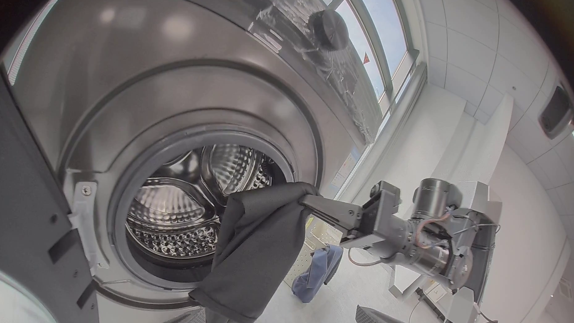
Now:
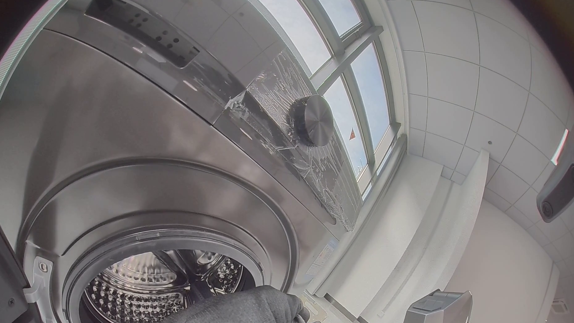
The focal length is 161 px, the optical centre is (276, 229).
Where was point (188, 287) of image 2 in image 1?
[217, 219]
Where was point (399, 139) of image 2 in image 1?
[418, 67]
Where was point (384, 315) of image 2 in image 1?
hidden
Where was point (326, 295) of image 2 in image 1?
hidden
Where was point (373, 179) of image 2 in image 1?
[391, 107]
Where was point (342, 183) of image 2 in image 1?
[362, 90]
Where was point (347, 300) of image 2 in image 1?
hidden
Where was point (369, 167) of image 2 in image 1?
[386, 94]
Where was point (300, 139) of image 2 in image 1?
[321, 43]
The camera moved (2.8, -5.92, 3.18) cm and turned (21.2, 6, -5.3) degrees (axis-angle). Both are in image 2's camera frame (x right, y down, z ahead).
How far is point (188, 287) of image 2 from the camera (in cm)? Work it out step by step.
In image 1: (217, 219)
Lens distortion: too large to triangulate
Depth ≈ 51.2 cm
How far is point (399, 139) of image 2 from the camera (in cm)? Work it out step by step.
In image 1: (418, 67)
Lens distortion: too large to triangulate
Depth ≈ 190.4 cm
